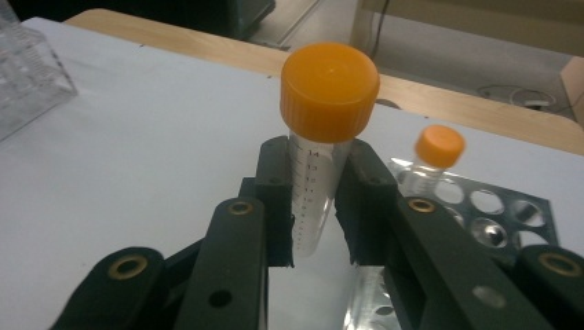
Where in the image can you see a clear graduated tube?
(317,186)

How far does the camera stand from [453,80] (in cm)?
163.5

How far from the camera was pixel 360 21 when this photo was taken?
146.3 cm

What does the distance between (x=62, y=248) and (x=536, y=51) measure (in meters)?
2.527

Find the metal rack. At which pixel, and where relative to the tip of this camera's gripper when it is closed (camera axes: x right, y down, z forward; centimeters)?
(499, 212), offset (11.8, 2.3, 6.9)

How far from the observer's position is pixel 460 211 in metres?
0.181

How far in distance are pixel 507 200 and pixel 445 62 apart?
6.086 feet

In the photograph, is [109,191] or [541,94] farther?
[541,94]

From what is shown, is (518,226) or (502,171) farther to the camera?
(502,171)

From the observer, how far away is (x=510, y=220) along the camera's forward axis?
0.178 metres

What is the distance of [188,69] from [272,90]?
0.391 feet

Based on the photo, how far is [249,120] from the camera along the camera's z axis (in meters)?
0.335

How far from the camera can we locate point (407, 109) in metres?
0.394

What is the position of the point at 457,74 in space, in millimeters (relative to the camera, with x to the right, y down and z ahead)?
(934, -505, 1671)

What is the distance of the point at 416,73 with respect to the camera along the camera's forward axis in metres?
1.658

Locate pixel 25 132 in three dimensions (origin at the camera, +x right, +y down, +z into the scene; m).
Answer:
(-0.275, -0.033, 0.307)

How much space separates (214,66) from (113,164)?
186 millimetres

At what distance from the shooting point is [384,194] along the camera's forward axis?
0.246 feet
